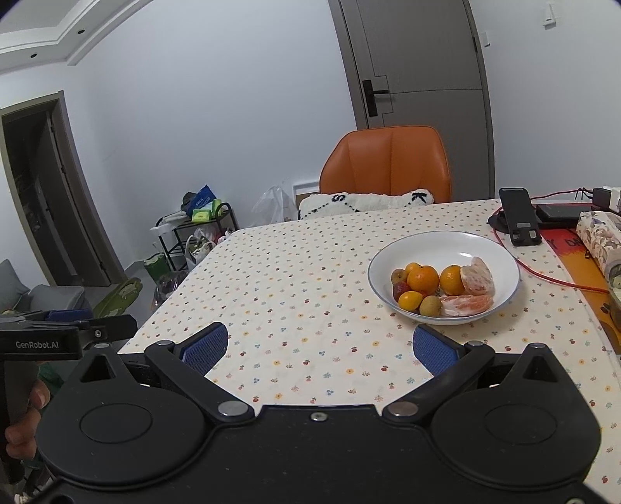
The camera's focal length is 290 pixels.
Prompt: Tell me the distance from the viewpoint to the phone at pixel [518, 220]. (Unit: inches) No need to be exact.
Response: 16 inches.

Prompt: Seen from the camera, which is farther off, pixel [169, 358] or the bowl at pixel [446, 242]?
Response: The bowl at pixel [446, 242].

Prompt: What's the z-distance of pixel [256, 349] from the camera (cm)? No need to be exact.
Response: 35 centimeters.

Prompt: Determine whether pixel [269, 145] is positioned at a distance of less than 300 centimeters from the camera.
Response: Yes.

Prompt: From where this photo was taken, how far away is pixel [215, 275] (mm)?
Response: 545 millimeters.

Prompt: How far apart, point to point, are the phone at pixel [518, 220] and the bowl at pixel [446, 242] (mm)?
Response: 158 millimeters.

